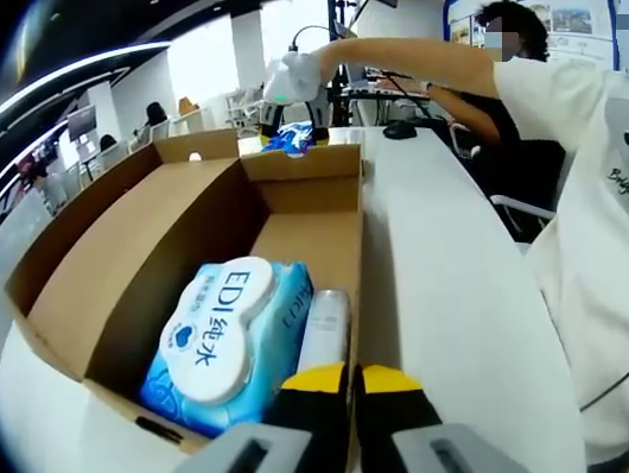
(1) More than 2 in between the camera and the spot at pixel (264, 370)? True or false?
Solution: True.
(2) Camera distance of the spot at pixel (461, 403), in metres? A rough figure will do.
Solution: Approximately 0.13 m.
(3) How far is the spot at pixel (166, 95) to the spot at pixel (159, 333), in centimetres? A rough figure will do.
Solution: Approximately 573 cm.
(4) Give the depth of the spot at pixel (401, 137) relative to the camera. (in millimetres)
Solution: Approximately 573 mm.
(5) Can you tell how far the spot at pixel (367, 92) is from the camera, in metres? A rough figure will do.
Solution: Approximately 0.70 m.
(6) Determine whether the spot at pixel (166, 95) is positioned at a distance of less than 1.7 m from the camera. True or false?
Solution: False.
